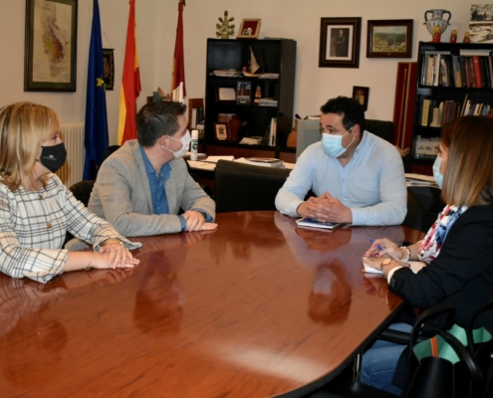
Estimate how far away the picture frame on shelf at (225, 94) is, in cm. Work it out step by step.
Endpoints: (217, 94), (235, 94)
Physical size ≈ 19.4 cm
Size in the image = 235 - 217 = 18 px
Focal length ≈ 620 px
Distance from the camera = focal length * physical size / size in the image = 620 * 19.4 / 18 = 668.2 cm
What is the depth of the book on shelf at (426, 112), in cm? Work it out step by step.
Endpoints: (427, 99), (424, 126)
Physical size ≈ 26.3 cm
Size in the image = sqrt((427 - 424)^2 + (126 - 99)^2) = 27 px
Distance from the camera = focal length * physical size / size in the image = 620 * 26.3 / 27 = 603.9 cm
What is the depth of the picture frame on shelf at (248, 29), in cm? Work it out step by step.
Endpoints: (239, 27), (260, 27)
Physical size ≈ 22.0 cm
Size in the image = 260 - 239 = 21 px
Distance from the camera = focal length * physical size / size in the image = 620 * 22.0 / 21 = 649.5 cm
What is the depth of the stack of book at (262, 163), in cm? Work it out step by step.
Endpoints: (234, 160), (283, 163)
Physical size ≈ 37.0 cm
Size in the image = sqrt((283 - 234)^2 + (163 - 160)^2) = 49 px
Distance from the camera = focal length * physical size / size in the image = 620 * 37.0 / 49 = 468.2 cm
